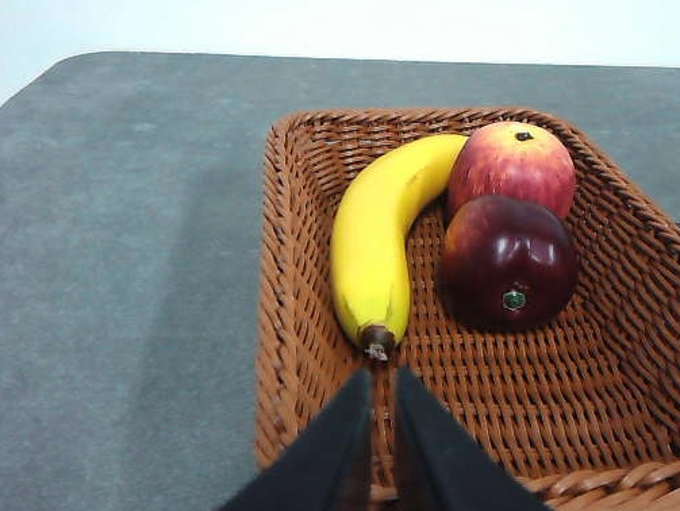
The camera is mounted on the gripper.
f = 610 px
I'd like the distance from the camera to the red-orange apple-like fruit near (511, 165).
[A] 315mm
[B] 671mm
A
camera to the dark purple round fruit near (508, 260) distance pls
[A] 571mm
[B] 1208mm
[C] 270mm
C
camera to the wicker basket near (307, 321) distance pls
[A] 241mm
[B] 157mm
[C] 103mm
A
